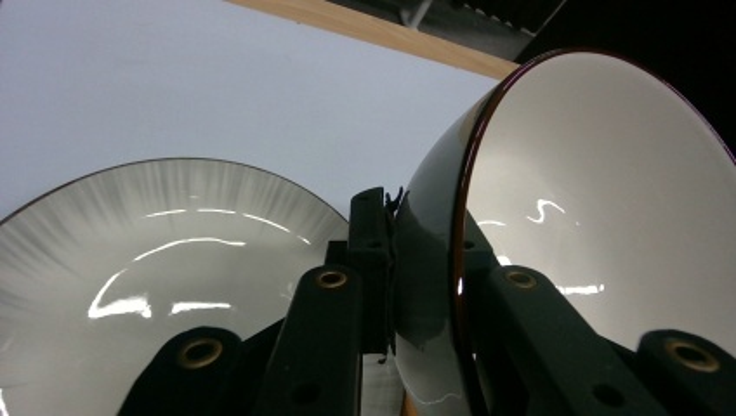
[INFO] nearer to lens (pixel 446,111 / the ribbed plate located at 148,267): The ribbed plate located at 148,267
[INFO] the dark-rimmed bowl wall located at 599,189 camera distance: 16.7 cm
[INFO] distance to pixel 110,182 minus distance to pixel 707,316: 2.6 cm
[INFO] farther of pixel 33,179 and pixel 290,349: Pixel 33,179
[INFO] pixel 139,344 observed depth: 16.5 cm
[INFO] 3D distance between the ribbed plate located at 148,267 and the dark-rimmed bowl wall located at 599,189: 21.3 cm
